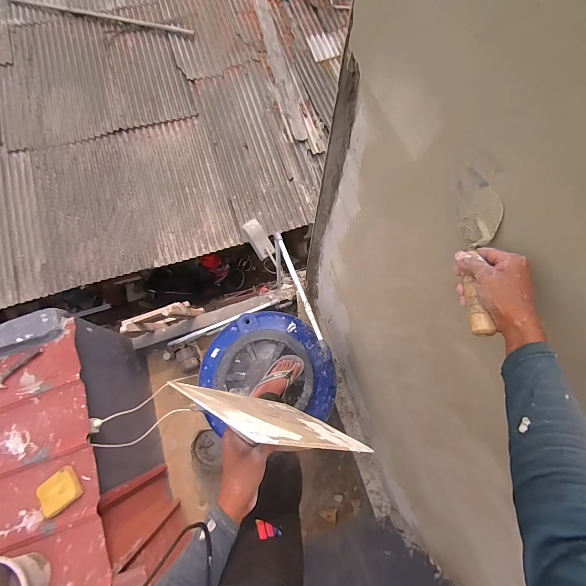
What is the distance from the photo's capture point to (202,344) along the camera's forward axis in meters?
2.033

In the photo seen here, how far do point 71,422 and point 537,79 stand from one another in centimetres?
167.9

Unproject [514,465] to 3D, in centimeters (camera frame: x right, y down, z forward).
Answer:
(25.0, 19.5, 34.2)

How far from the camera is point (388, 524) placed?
1.638 metres

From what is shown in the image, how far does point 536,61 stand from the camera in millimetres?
351

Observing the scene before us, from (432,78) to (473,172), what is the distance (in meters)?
0.184

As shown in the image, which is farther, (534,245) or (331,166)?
(331,166)

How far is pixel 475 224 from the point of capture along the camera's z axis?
49.5cm

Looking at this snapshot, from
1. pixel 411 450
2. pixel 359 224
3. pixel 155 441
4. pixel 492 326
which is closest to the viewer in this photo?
pixel 492 326

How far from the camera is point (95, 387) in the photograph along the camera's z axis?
1.369 m

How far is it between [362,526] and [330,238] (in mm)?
1607

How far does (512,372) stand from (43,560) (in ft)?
5.306

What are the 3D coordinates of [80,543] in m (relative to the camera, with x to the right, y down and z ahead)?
(-0.798, 0.939, 1.137)

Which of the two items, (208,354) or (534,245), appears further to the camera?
(208,354)

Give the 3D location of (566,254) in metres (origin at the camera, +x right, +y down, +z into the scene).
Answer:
(0.350, -0.049, 0.387)

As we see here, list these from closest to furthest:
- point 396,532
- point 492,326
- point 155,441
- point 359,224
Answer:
point 492,326, point 359,224, point 396,532, point 155,441

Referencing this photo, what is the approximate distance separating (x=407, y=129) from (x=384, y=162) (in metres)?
0.116

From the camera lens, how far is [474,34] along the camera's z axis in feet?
1.361

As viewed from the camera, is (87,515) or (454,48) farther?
(87,515)

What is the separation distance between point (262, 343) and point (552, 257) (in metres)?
1.157

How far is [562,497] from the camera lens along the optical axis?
28.7 centimetres

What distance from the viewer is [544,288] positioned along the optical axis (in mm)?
426

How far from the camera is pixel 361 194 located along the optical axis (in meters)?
0.897
